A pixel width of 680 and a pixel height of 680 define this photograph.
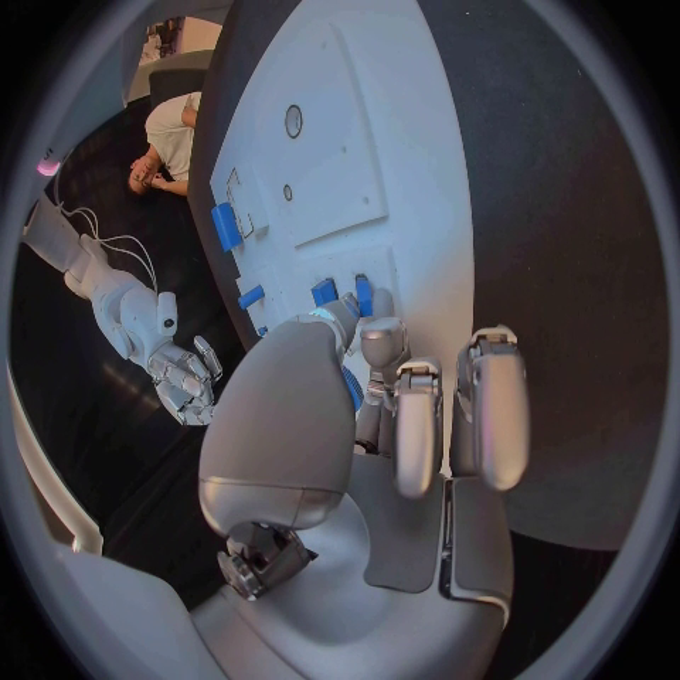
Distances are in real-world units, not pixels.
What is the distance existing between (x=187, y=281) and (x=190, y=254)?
0.432 feet

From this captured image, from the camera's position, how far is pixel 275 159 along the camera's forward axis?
144 mm

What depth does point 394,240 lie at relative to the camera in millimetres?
119

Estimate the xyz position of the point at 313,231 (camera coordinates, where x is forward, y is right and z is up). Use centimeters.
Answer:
(15.5, -2.5, 7.6)

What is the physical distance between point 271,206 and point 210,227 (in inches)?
14.87

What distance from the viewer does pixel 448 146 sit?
7.3 cm

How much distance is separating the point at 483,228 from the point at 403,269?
5.8 cm

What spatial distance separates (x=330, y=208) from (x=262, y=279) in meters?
0.17

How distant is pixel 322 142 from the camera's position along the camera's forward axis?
110mm

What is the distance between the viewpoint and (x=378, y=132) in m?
0.09

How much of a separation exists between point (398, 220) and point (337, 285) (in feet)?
0.23

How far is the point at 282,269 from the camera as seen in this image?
0.728ft

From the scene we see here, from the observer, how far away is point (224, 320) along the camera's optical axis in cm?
104.3

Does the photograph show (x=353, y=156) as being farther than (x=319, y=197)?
No

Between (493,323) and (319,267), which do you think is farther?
(319,267)

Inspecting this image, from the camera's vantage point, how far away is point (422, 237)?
10.7cm

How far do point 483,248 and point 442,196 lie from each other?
0.110 ft

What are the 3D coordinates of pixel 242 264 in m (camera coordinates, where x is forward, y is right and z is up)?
(0.303, -0.175, 0.108)

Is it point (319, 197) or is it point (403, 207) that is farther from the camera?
point (319, 197)

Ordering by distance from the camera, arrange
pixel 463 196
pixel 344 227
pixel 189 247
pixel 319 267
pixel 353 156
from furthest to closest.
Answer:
1. pixel 189 247
2. pixel 319 267
3. pixel 344 227
4. pixel 353 156
5. pixel 463 196

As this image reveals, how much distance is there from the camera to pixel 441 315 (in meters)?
0.12

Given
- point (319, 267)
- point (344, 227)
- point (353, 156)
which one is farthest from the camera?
point (319, 267)

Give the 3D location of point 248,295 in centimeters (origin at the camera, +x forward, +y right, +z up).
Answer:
(25.6, -13.5, 5.2)
